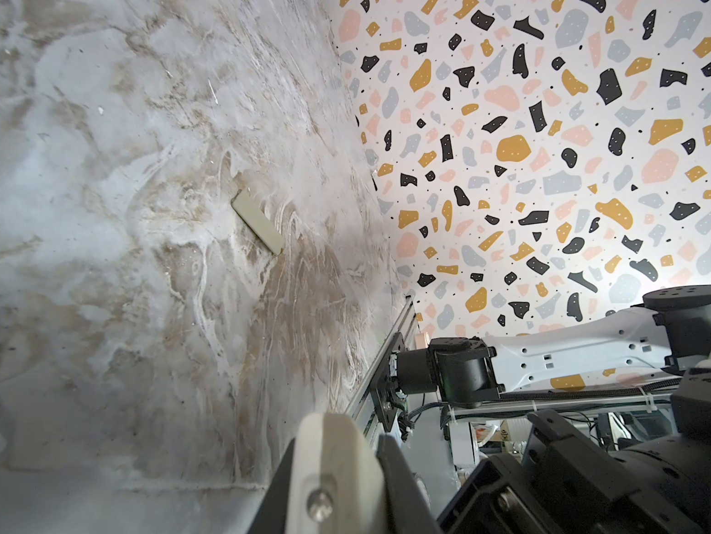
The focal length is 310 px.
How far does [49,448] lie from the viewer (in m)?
0.109

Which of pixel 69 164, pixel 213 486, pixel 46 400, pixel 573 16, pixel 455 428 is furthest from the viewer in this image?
pixel 455 428

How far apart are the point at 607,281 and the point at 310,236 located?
0.682 metres

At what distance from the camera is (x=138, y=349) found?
0.148 metres

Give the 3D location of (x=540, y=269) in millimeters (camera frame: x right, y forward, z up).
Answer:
(414, 717, -9)

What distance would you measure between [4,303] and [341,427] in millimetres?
136

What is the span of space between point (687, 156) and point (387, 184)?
0.571 m

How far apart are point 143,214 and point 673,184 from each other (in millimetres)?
884

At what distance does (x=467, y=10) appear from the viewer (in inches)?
26.64

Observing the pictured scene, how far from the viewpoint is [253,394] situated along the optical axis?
0.212 meters

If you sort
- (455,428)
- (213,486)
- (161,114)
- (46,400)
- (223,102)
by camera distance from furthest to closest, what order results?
1. (455,428)
2. (223,102)
3. (161,114)
4. (213,486)
5. (46,400)

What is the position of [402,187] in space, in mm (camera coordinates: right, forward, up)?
(111, 765, 177)

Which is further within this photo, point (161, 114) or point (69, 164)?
point (161, 114)

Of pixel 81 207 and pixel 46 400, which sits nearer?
pixel 46 400

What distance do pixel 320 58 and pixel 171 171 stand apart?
1.522ft

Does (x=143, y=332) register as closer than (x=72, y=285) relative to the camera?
No

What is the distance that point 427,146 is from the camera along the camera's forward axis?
737 mm

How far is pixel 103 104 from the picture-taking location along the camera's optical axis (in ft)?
0.538

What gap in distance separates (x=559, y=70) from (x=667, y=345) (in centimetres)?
53.2

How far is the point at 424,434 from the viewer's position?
598 mm

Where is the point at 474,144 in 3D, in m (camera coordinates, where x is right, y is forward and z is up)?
(0.263, 0.713, 0.252)

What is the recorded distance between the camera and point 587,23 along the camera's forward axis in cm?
63.3

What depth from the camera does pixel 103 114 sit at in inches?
6.40
